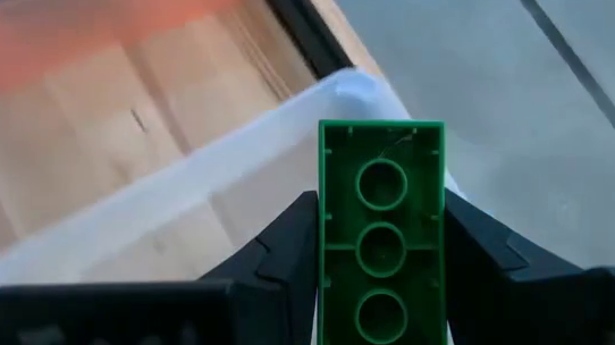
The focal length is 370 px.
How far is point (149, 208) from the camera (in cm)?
19.9
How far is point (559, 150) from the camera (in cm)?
128.4
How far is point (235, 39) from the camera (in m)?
0.240
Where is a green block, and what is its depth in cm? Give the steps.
Location: (381, 308)
Edge pixels: (320, 233), (443, 233)
Size in pixels = 443 - 320 = 123 px
True size ≈ 3.0 cm
Distance = focal length · true size / size in pixels = 370 · 3.0 / 123 = 9.0 cm
